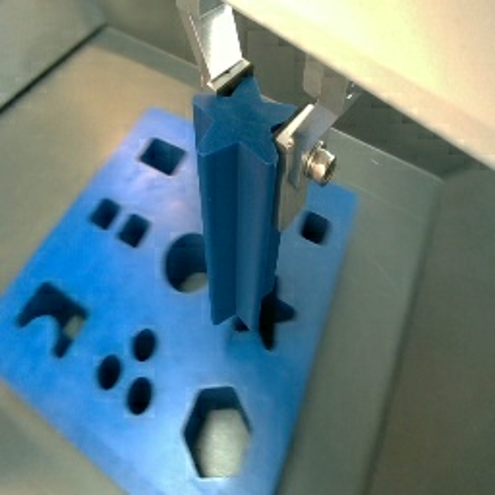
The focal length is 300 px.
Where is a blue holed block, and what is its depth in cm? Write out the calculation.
Pixel: (107, 333)
Edge pixels: (36, 253), (309, 372)
Span in pixels = sqrt((309 - 36)^2 + (372 - 253)^2) = 298 px
True span ≈ 23.4 cm
Depth = focal length * true span / span in pixels = 300 * 23.4 / 298 = 23.6 cm
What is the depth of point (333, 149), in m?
0.37
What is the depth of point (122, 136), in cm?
39.5
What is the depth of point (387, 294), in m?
0.29
